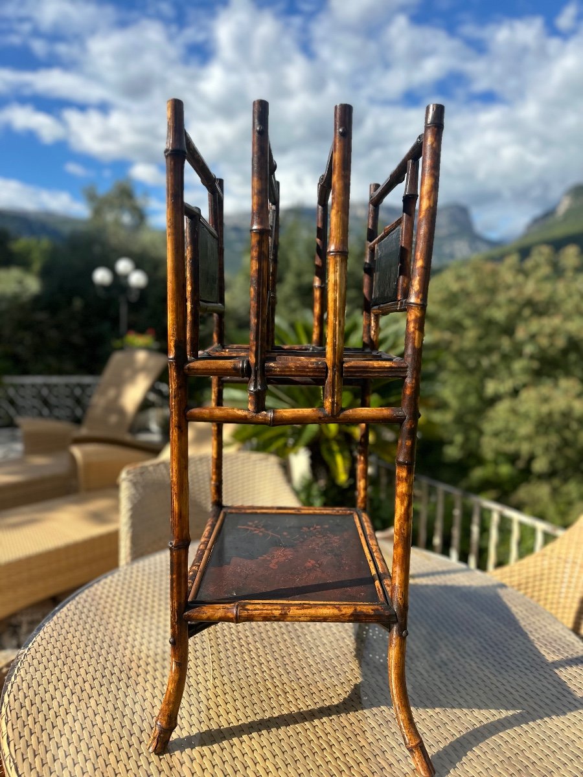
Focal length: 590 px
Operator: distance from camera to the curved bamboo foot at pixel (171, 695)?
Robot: 797 mm
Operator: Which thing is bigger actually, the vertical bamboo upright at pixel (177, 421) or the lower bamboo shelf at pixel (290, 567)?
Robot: The vertical bamboo upright
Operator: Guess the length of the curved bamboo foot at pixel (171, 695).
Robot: 181 mm
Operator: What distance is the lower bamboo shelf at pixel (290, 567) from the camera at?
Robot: 886 mm
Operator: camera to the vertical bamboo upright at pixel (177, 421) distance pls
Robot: 767 mm
